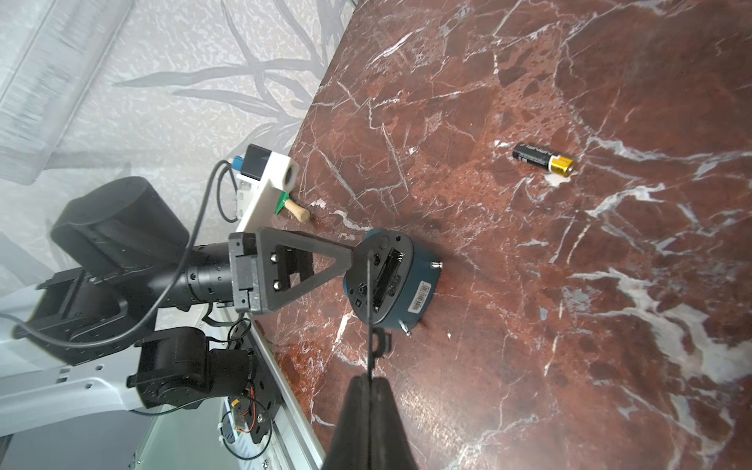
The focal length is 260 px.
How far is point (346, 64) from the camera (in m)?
0.562
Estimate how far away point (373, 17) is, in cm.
54.6
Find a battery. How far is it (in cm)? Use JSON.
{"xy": [557, 163], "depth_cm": 21.3}
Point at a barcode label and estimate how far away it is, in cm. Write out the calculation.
Pixel: (424, 288)
Edge pixels: (413, 312), (427, 282)
Size in the image = sqrt((427 - 413)**2 + (312 - 282)**2) = 33 px
Actual size ~ 3.0 cm
Distance from the camera = focal length * actual size / size in the image = 260 * 3.0 / 33 = 23.6 cm
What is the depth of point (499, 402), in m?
0.201
